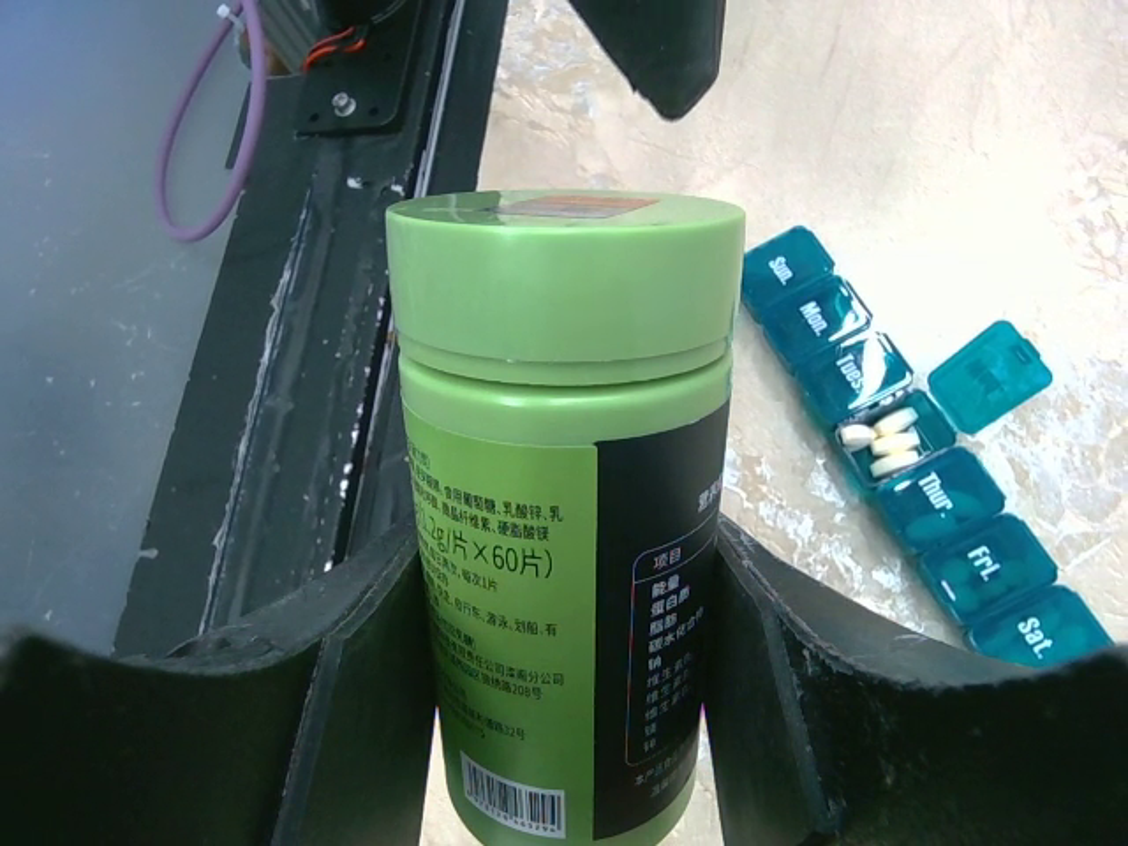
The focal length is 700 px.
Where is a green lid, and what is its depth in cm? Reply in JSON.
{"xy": [519, 286], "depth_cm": 7.6}
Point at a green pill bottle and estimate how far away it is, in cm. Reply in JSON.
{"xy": [566, 318], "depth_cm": 7.7}
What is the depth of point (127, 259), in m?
0.419
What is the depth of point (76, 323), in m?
0.413
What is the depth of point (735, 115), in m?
0.353
